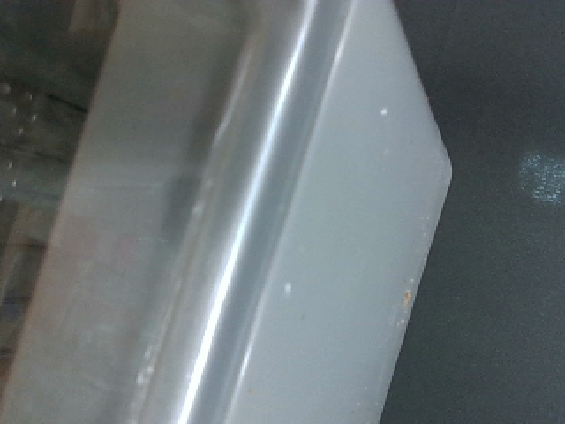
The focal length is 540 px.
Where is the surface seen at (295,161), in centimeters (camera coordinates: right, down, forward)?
(0.1, -0.7, 7.5)

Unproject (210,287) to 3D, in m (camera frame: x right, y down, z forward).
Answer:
(-0.010, 0.010, 0.068)

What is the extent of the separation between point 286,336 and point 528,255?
320mm

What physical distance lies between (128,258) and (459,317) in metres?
0.343

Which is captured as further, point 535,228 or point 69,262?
point 535,228

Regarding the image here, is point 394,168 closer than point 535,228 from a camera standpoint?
Yes

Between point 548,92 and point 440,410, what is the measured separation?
0.756 feet

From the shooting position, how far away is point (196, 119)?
68 mm

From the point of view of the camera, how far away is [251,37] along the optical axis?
0.067 m

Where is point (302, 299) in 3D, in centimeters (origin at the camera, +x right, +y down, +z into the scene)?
(0.2, 1.5, 9.1)

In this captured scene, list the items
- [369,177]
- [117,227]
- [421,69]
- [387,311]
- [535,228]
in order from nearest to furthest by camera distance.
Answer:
1. [117,227]
2. [369,177]
3. [387,311]
4. [535,228]
5. [421,69]

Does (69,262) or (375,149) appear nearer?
(69,262)

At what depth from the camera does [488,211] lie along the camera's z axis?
376 mm

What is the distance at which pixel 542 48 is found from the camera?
38.5cm

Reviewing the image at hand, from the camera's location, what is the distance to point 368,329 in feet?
0.463

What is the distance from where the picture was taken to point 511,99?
0.387 meters

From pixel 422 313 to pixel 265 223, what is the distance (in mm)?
335

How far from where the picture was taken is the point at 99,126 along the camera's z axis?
0.068 metres

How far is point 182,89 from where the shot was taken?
6.8 centimetres

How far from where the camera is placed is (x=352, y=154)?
3.71 inches

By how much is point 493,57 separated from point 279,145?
374mm

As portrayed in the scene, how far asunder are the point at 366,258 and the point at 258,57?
0.064m

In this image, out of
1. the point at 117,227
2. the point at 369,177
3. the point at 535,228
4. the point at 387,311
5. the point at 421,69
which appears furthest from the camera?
the point at 421,69
